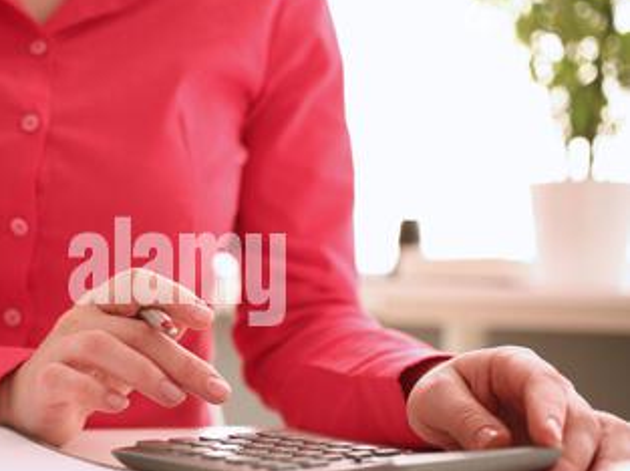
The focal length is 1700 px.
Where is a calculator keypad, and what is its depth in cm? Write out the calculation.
Pixel: (270, 451)
Edge pixels: (135, 445), (405, 453)
Apparent span = √((405 - 135)² + (453 - 445)²) = 270 px
Actual span ≈ 10.3 cm
Depth = focal length × actual span / apparent span = 1700 × 10.3 / 270 = 64.9 cm
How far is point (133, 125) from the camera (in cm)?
94.5
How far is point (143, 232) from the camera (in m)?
0.944
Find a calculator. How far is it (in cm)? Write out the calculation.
Pixel: (319, 465)
Edge pixels: (113, 453), (544, 469)
Apparent span = √((544 - 113)² + (469 - 453)²) = 431 px
Actual span ≈ 15.8 cm
Depth = focal length × actual span / apparent span = 1700 × 15.8 / 431 = 62.3 cm
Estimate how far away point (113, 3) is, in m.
0.957
